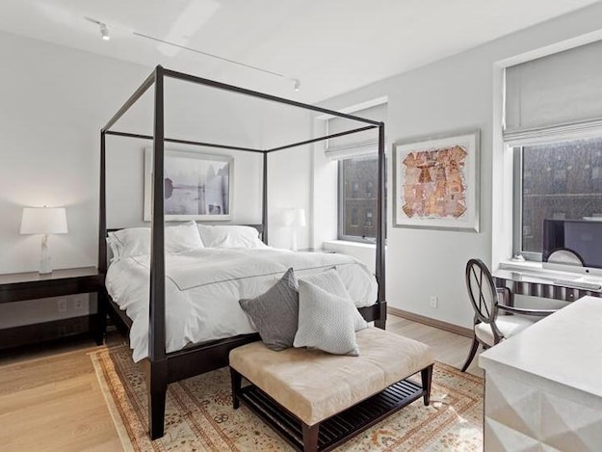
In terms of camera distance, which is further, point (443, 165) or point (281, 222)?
point (281, 222)

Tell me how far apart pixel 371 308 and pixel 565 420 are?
2.42m

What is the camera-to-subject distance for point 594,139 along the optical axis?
3.05 meters

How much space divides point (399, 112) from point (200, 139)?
228 centimetres

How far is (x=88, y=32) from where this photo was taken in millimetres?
3256

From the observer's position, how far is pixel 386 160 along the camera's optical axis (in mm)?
4440

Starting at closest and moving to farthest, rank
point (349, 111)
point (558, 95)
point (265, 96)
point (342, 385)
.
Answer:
1. point (342, 385)
2. point (265, 96)
3. point (558, 95)
4. point (349, 111)

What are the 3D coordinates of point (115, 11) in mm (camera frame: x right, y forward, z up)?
(-1424, 2880, 1646)

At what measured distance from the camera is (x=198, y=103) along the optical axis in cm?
435

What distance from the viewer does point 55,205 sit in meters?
3.52

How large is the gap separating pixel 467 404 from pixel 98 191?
364 cm

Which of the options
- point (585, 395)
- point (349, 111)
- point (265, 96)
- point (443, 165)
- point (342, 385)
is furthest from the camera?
point (349, 111)

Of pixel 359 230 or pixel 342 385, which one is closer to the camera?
pixel 342 385

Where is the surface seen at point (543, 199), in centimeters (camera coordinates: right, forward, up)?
(215, 335, 24)

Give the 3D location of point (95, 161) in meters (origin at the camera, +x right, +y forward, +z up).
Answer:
(-2.02, 3.70, 0.64)

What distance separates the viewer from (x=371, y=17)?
9.75 ft

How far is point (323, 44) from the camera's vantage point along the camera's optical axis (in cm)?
346

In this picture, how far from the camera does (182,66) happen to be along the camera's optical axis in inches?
157

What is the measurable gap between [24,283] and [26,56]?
203 centimetres

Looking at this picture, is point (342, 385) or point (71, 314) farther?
point (71, 314)

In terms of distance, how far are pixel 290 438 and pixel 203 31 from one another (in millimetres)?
3125

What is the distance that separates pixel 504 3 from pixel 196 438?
11.6 ft

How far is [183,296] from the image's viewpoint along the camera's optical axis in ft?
7.07
